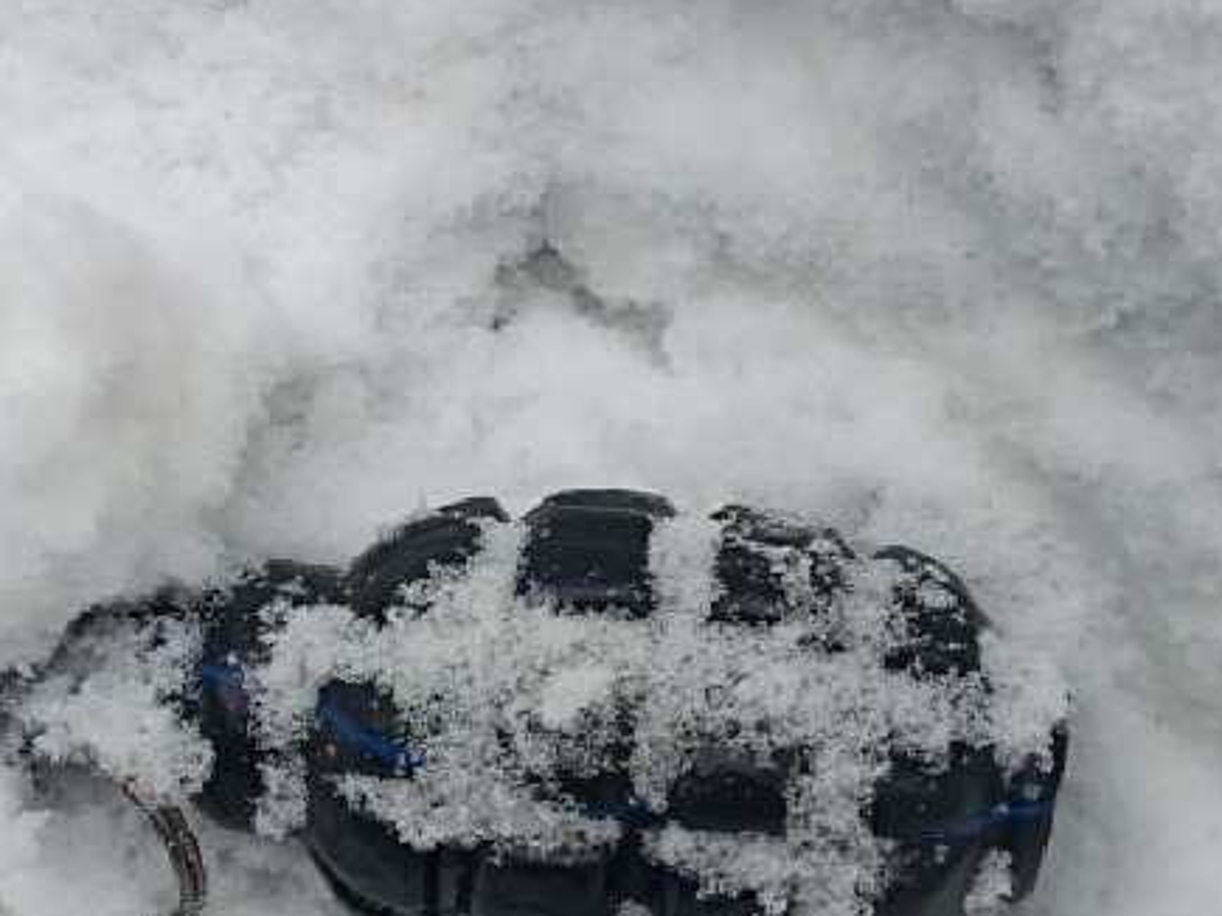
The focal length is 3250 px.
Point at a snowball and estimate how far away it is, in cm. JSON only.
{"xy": [32, 411], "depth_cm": 29.7}
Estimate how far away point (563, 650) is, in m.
0.298
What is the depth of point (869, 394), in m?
0.326
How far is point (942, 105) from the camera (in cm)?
31.2
